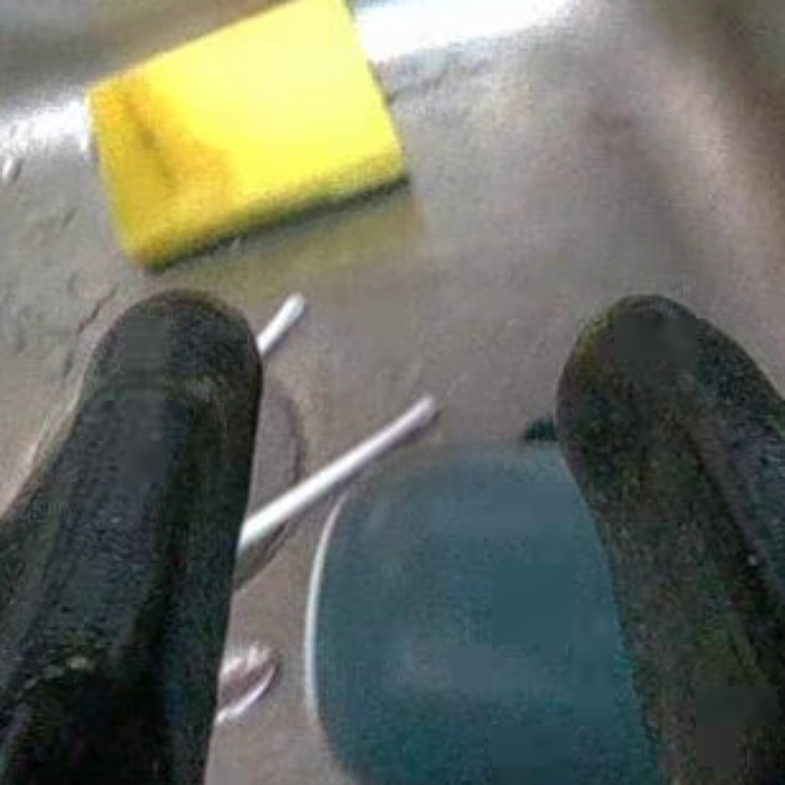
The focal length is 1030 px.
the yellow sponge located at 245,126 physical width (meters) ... 0.090
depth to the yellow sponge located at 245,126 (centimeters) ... 30.8
